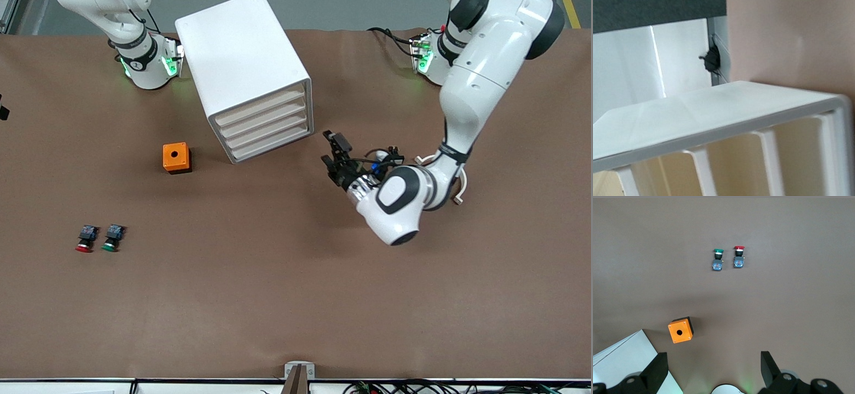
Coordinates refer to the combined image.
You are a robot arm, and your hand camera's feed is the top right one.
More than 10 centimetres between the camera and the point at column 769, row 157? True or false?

true

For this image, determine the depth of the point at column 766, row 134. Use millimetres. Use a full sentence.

The distance between the lens and the point at column 766, row 134 is 277 millimetres.

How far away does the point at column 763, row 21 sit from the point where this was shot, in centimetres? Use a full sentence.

The depth of the point at column 763, row 21 is 48.6 centimetres.

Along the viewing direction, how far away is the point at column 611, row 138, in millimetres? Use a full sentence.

Relative to the camera, the point at column 611, row 138 sits at a depth of 307 millimetres.

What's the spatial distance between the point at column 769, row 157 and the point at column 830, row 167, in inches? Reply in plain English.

Straight-line distance, the point at column 769, row 157 to the point at column 830, row 167: 3.0 inches.

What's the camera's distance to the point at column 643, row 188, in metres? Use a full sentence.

Looking through the camera, the point at column 643, row 188 is about 0.286 metres away.

